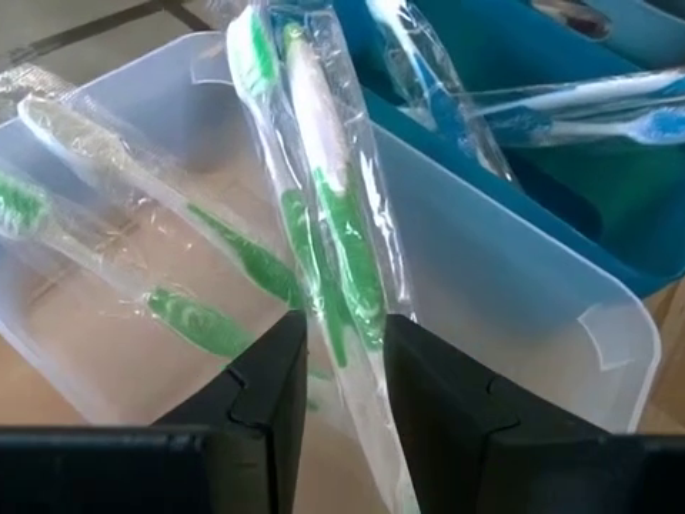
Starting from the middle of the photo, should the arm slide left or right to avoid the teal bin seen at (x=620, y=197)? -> Left
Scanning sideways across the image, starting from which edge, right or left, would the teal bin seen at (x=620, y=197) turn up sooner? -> Right
